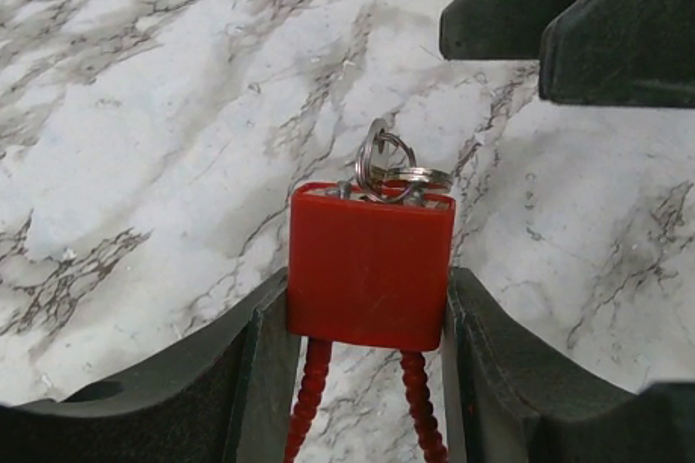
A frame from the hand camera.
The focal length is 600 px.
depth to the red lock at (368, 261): 11.7 centimeters.
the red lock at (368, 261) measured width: 3.1 centimeters.
